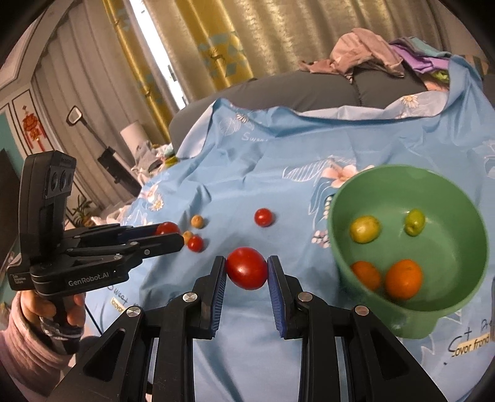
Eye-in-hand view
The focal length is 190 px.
**Question:** Distance between the green bowl near 392,186 and the orange near 363,270 please
Report lengths in mm. No need to be exact. Answer in a sentence.
**Answer:** The direct distance between the green bowl near 392,186 and the orange near 363,270 works out to 136mm.

**Question:** Find the depth of the orange near 363,270. Report lengths in mm. No need to be exact. Answer in a sentence.
**Answer:** The distance between the lens and the orange near 363,270 is 163mm.

**Question:** How wide does the hand have to open to take the red tomato near 246,265 (mm)? No need to be exact. Tell me briefly.
**Answer:** The width of the red tomato near 246,265 is 28mm.

**Question:** Which one is deeper in the image, the green bowl or the red tomato near 246,265? Answer in a sentence.
**Answer:** As for the red tomato near 246,265 and the green bowl, the farther away is the green bowl.

